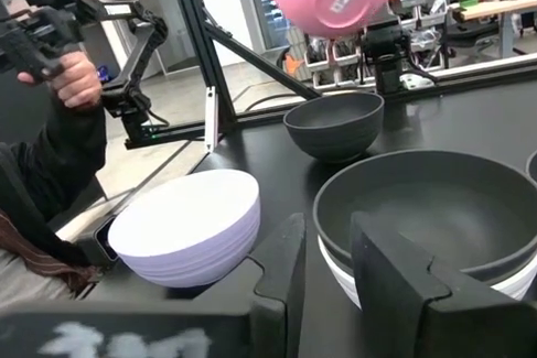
> The white bowl at x=513, y=286 left or right of gripper?
Right.
> Would a 2 inches forward shift leave the gripper's fingertips beyond the white bowl at x=513, y=286?
No.
